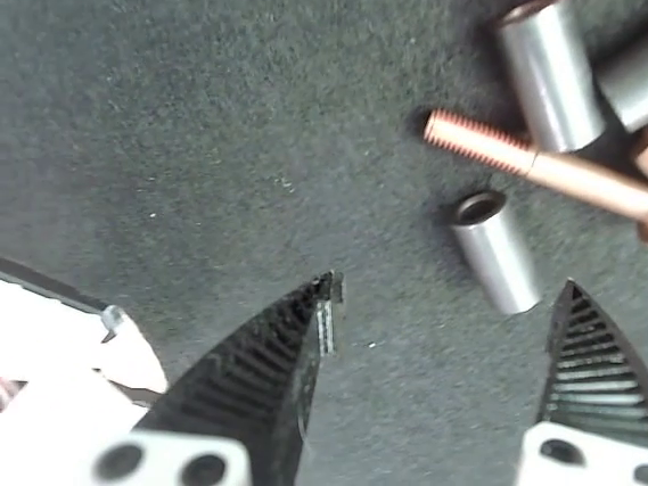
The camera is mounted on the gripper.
Distance of the bolt at x=549, y=171 relative to the loose sleeve at x=498, y=255?
[A] 32 mm
[B] 68 mm
[C] 142 mm
Answer: A
Find the true width of the loose sleeve at x=498, y=255.
[A] 36 mm
[B] 19 mm
Answer: B
